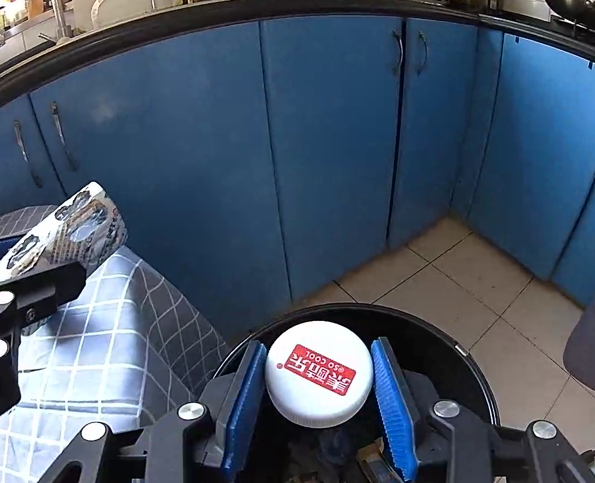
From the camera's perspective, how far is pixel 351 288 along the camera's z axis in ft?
3.276

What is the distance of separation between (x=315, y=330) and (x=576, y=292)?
1142mm

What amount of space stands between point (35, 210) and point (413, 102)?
82.2 centimetres

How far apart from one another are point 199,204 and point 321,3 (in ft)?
1.446

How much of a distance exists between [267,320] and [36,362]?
75.1cm

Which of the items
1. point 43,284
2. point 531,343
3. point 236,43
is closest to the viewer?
point 43,284

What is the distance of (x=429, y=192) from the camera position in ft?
3.409

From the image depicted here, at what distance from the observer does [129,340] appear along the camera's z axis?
184 millimetres

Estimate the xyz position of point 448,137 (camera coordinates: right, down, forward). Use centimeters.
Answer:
(46.1, -33.0, 93.4)

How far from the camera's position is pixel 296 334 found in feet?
0.397

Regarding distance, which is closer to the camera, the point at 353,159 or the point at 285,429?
the point at 285,429

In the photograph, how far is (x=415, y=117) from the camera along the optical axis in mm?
799

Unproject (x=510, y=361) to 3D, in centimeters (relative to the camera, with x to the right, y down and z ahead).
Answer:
(58.5, 32.4, 75.1)

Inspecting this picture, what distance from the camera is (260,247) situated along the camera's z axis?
29.37 inches

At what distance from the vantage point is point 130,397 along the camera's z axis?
0.504ft

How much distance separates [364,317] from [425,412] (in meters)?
0.210

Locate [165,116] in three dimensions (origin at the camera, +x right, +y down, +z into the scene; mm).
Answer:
(-209, -198, 476)

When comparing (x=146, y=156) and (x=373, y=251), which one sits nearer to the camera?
(x=146, y=156)

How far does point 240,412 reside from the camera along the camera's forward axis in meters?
0.078

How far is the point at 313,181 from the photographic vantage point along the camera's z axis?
735 mm

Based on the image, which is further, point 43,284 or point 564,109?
point 564,109

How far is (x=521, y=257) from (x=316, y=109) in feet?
2.845

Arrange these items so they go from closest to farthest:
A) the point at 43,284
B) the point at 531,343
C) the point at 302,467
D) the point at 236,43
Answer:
1. the point at 43,284
2. the point at 302,467
3. the point at 236,43
4. the point at 531,343
